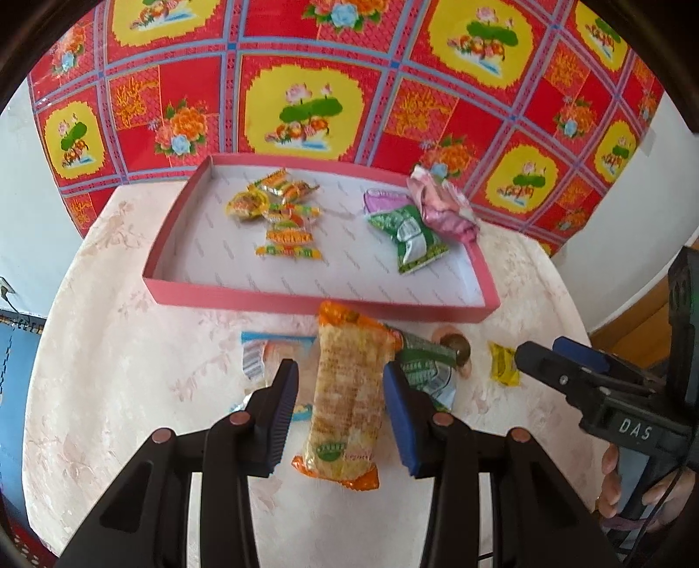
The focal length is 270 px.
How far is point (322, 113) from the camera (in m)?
0.215
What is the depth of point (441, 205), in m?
0.196
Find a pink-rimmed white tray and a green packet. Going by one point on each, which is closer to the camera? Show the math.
Pink-rimmed white tray: at (202, 261), depth: about 19.6 cm
Green packet: at (418, 243), depth: about 22.1 cm
Comparison: 19.6 < 22.1
Answer: pink-rimmed white tray
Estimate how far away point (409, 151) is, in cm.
25.4
